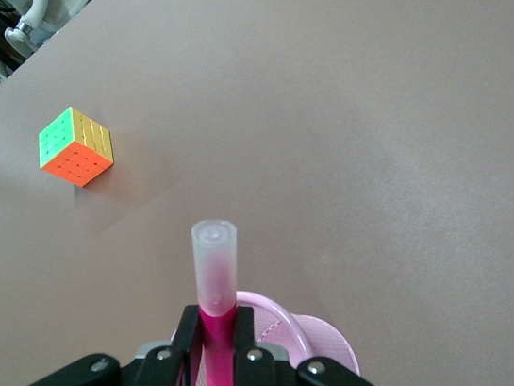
How far does the camera sit from the multicoloured puzzle cube at [74, 146]? No need to be exact. -> 16 inches
How far does the camera sit from the pink marker at [215, 296]? No need to be exact. -> 5 inches
The multicoloured puzzle cube at [74, 146] — how wide is it in reality? No need to be exact. -> 3 inches
I want to know how far the pink marker at [215, 296] is from the multicoloured puzzle cube at [74, 146]. No need to be exact. -> 13 inches
